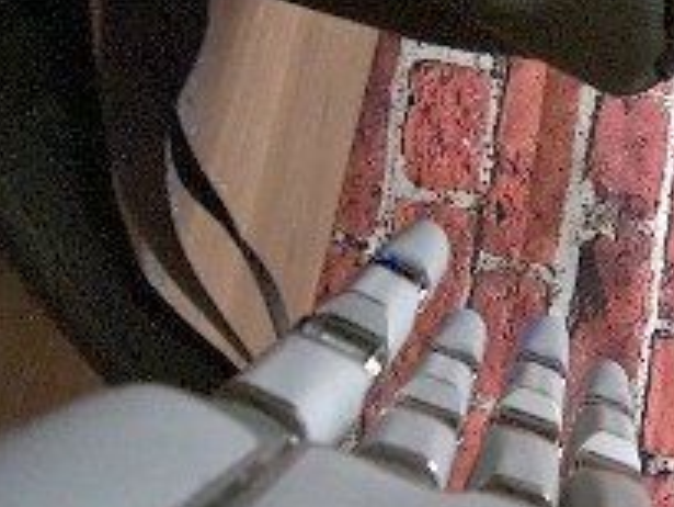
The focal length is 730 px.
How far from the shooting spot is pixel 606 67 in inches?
6.58

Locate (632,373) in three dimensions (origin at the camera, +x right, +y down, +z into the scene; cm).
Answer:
(20.9, 8.0, 49.5)

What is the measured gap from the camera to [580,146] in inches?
20.52

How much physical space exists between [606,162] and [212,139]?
0.302 metres

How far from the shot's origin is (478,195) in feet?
1.766

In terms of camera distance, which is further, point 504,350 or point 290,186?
point 504,350

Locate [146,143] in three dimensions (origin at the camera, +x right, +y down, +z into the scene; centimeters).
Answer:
(-4.3, -2.5, 21.8)

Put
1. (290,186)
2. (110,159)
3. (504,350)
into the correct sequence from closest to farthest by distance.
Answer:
(110,159) < (290,186) < (504,350)

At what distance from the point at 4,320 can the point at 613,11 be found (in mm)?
174

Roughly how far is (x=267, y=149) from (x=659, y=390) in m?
0.306

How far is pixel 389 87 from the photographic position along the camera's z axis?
551 mm

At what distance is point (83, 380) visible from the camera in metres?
0.281

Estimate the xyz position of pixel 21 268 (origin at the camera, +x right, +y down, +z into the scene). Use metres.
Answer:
(-0.063, 0.004, 0.196)

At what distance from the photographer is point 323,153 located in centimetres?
48.1

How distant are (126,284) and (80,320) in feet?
0.053

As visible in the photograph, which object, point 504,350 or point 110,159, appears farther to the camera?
point 504,350

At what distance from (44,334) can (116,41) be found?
3.64 inches

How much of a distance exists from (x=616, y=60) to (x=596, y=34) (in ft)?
0.053

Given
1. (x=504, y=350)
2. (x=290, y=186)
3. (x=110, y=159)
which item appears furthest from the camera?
(x=504, y=350)

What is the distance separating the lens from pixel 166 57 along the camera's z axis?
20.5 cm

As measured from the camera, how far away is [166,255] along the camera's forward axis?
9.21 inches

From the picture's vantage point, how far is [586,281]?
1.678ft
